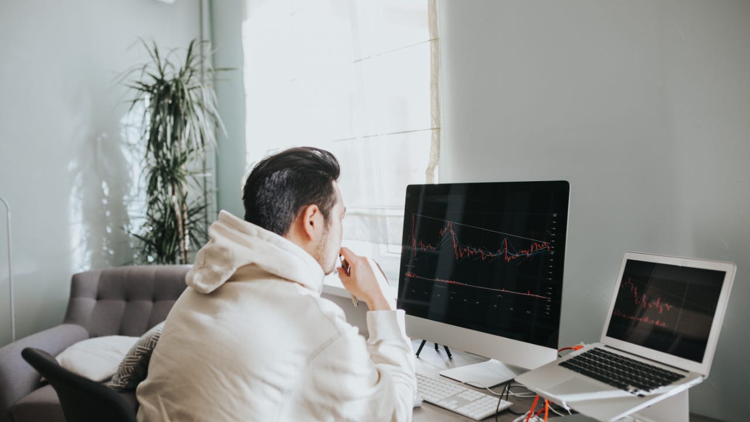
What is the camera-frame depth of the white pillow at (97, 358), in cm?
202.3
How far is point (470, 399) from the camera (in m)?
1.180
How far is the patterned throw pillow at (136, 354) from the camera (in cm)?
153.6
